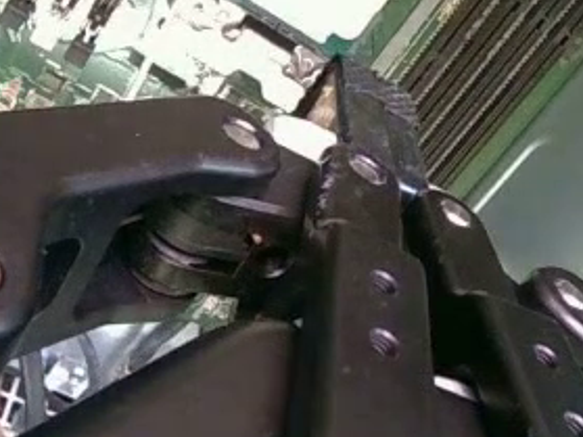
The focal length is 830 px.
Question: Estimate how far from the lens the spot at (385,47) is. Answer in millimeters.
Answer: 259 millimeters.

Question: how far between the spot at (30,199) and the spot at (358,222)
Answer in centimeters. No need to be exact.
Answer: 5 centimeters.

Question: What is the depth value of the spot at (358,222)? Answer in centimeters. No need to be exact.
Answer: 11 centimeters.

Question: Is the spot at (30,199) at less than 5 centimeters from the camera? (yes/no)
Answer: No.

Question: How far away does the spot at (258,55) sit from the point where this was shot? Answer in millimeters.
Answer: 253 millimeters.

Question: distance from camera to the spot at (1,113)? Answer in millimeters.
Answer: 94 millimeters.

